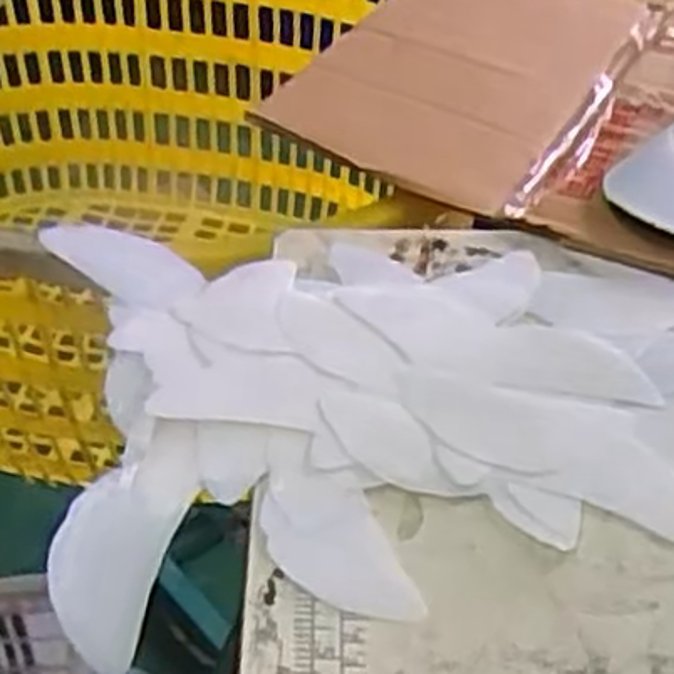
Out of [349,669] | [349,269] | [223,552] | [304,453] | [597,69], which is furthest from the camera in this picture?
[223,552]

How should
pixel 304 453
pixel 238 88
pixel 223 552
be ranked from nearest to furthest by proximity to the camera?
1. pixel 304 453
2. pixel 238 88
3. pixel 223 552

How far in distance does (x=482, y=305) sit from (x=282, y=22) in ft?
1.742

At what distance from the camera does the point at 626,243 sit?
0.599 m

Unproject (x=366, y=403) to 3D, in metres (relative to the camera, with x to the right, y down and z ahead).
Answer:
(0.013, 0.029, 0.500)

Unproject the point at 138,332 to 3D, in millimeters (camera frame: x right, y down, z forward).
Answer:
(-93, -2, 535)

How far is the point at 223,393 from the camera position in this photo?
1.653 ft

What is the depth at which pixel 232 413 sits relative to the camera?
495 millimetres

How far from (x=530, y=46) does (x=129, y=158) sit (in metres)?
0.491

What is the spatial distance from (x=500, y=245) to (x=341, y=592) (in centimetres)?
24.2

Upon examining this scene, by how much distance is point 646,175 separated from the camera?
61.5cm

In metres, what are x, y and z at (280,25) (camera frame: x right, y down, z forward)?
(-0.050, -0.276, 1.008)

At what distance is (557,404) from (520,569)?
0.299 ft

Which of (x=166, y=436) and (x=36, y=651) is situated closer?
(x=166, y=436)

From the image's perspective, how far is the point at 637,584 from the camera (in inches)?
17.12

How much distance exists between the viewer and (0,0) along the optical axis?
1033 millimetres

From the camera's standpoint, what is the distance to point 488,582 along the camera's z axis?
0.435 metres

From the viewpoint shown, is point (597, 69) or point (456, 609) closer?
point (456, 609)

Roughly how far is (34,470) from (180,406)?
1.261ft

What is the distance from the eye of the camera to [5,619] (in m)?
1.077

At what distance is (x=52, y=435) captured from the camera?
789 mm

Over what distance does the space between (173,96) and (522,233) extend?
552mm
